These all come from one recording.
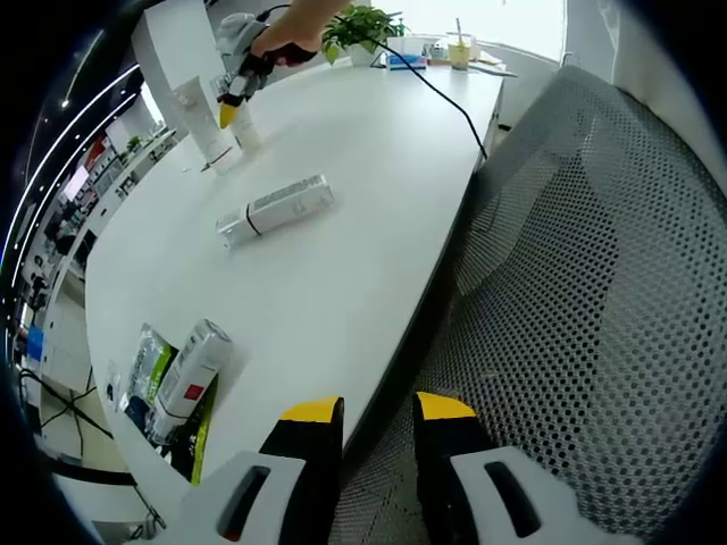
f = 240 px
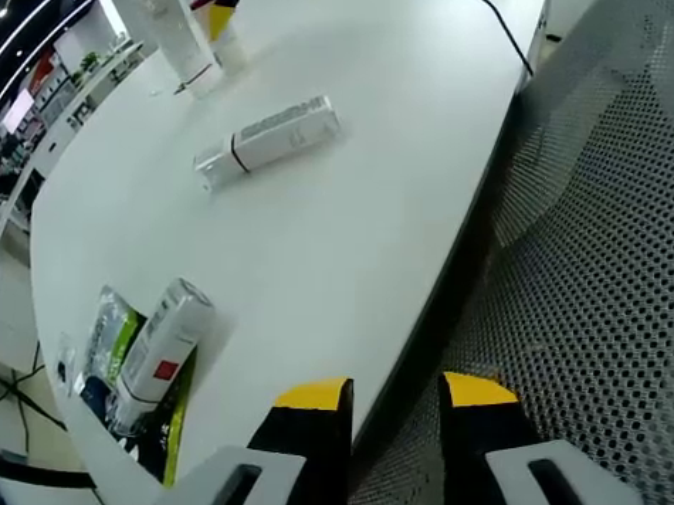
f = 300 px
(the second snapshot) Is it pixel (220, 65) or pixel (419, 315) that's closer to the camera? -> Pixel (419, 315) sits closer.
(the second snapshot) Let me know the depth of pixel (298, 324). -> Pixel (298, 324) sits about 0.163 m away.
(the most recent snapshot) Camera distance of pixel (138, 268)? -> I'd estimate 0.227 m.
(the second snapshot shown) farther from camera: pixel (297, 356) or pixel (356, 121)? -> It's pixel (356, 121).
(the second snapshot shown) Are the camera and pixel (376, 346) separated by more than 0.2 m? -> no
